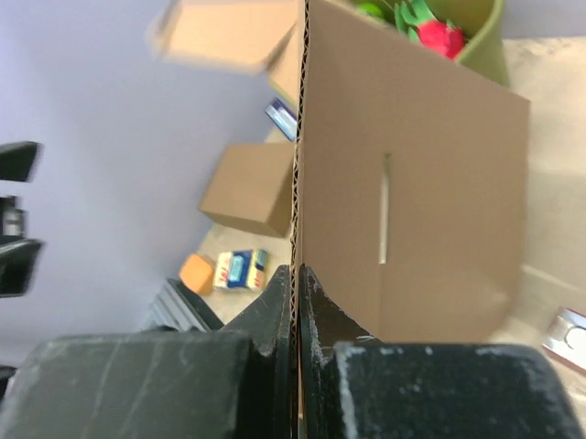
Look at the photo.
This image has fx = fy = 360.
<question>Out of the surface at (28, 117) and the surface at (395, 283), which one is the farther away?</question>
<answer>the surface at (28, 117)</answer>
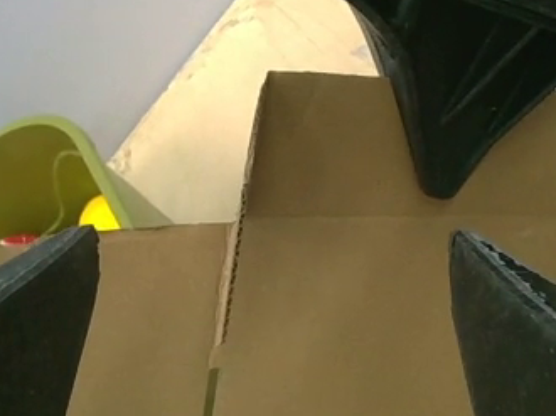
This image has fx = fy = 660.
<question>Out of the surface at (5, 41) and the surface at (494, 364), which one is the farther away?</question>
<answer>the surface at (5, 41)</answer>
